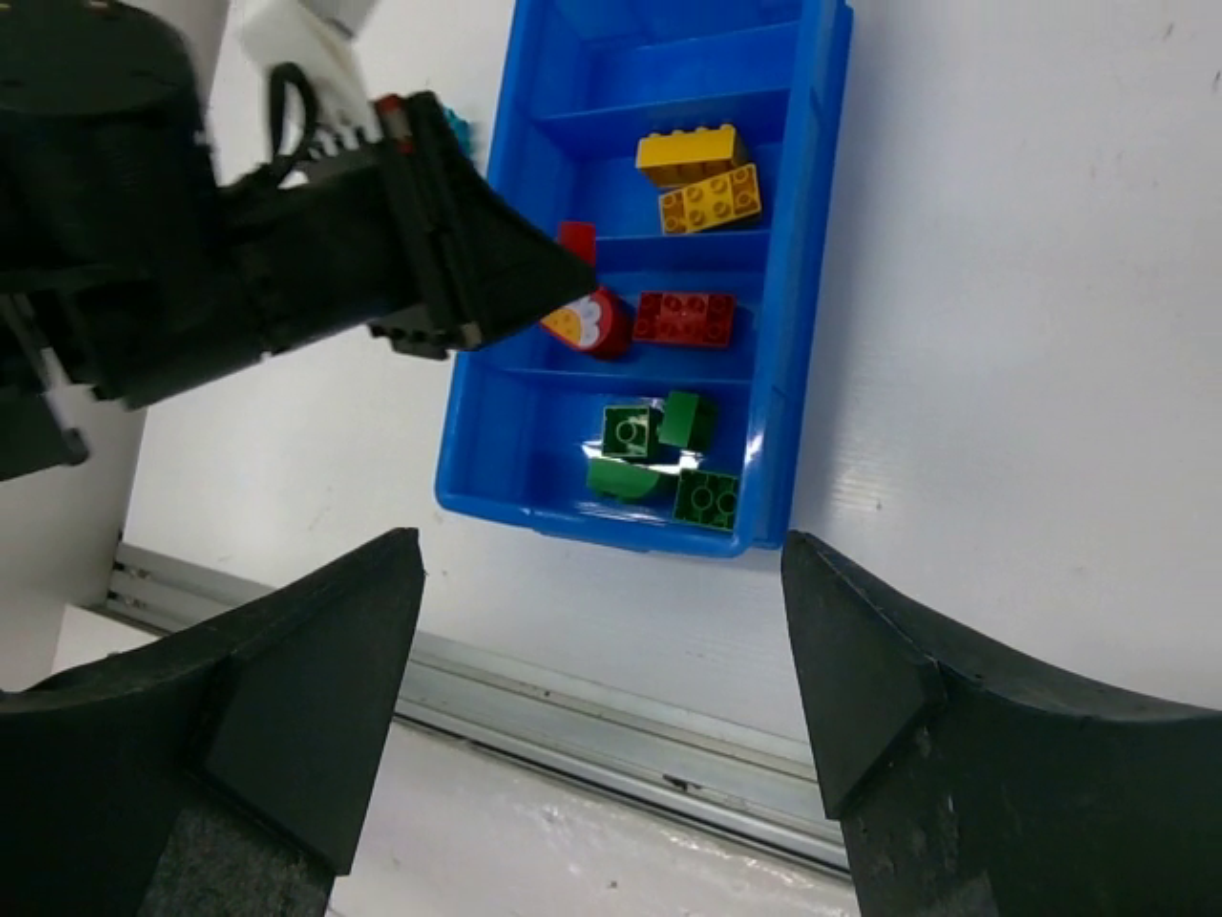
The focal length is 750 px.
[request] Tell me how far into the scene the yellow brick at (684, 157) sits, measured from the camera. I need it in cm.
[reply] approximately 45.4 centimetres
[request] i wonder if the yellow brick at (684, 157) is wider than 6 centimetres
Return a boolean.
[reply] false
